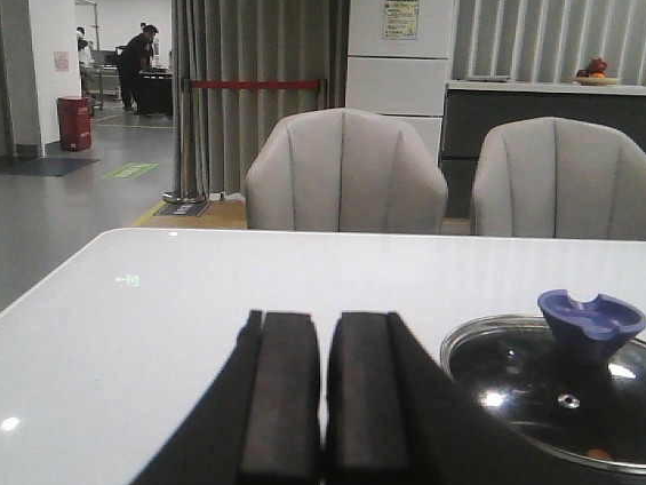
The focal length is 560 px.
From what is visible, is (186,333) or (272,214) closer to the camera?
(186,333)

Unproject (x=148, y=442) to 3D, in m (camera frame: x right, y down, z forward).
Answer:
(-0.131, 0.149, 0.429)

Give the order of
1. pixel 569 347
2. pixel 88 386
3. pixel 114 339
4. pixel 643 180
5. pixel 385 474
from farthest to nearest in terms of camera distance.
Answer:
pixel 643 180
pixel 114 339
pixel 88 386
pixel 569 347
pixel 385 474

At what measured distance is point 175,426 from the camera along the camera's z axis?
0.45 meters

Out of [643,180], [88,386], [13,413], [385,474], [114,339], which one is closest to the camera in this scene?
[385,474]

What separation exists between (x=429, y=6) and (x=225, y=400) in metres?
3.22

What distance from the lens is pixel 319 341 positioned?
1.935 feet

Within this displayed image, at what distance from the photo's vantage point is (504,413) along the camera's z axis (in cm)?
33.6

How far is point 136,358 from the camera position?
541 mm

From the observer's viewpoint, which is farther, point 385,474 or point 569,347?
point 569,347

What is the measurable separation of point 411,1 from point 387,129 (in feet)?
6.27

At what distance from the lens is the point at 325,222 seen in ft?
4.64

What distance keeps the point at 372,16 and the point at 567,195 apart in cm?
202.0

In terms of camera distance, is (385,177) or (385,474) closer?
(385,474)

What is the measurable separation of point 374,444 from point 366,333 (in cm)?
2.9

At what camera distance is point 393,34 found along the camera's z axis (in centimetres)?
304.0

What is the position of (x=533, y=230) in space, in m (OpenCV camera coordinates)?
(0.516, -0.030, 1.380)

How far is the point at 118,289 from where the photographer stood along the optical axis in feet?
2.27

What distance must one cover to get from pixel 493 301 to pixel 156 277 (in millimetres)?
431

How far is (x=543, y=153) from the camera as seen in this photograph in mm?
1382

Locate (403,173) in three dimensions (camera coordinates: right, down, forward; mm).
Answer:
(194, -168, 1351)

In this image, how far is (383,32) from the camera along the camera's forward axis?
9.987 feet

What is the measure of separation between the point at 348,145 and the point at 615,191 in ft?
2.13
